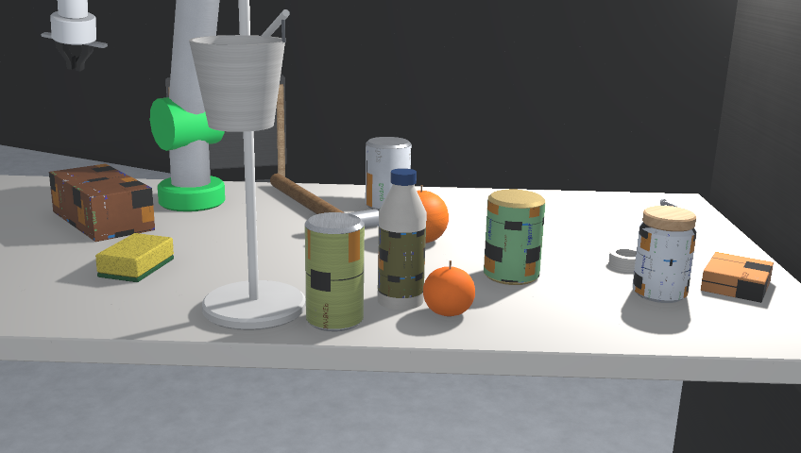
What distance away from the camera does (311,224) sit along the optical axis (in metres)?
0.919

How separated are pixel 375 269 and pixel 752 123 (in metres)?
0.675

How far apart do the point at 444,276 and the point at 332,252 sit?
140mm

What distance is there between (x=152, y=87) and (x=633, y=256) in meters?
4.192

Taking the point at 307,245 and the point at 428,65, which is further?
the point at 428,65

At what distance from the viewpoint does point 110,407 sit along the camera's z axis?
8.135 feet

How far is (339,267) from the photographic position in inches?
36.11

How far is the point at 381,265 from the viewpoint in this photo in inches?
39.46

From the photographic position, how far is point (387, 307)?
39.74 inches

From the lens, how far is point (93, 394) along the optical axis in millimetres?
2550

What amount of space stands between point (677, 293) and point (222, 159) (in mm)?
2308

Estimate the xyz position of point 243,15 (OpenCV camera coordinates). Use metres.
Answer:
(-0.165, -0.222, 0.886)

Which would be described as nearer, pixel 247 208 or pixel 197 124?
pixel 247 208

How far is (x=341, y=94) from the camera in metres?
4.345

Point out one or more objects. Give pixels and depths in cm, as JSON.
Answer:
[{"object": "can", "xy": [382, 164], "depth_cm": 135.2}, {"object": "sponge", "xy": [134, 257], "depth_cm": 106.4}]

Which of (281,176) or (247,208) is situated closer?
(247,208)

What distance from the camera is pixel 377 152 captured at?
1.348m

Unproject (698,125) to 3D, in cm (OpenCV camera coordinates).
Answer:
(127.8, -43.1, 361.6)
